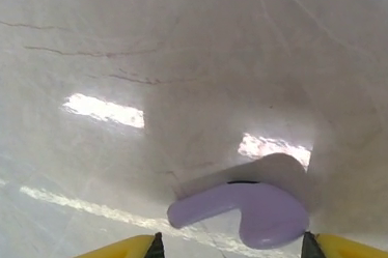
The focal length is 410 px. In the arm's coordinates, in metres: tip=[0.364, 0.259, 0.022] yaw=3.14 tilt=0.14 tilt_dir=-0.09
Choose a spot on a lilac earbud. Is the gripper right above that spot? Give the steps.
Lilac earbud: pixel (246, 209)
Where the gripper would land: (235, 235)
Gap right in the image ≈ 0.003 m
Gap up in the image ≈ 0.009 m
Image right, in the arm's axes = (cos(yaw), sin(yaw)) = (cos(3.14), sin(3.14)) = (-1.000, 0.002)
Image up, in the arm's axes = (-sin(yaw), cos(yaw)) = (-0.002, -1.000)
Move = gap right × image right + gap up × image up = 0.003 × (-1.000, 0.002) + 0.009 × (-0.002, -1.000) = (-0.003, -0.009) m
Target = tip + move = (0.364, 0.259) + (-0.003, -0.009) = (0.361, 0.250) m
Distance to move = √((-0.003)² + (-0.009)²) = 0.009 m
Lined up (within 0.02 m)? 0.009 < 0.02, so yes
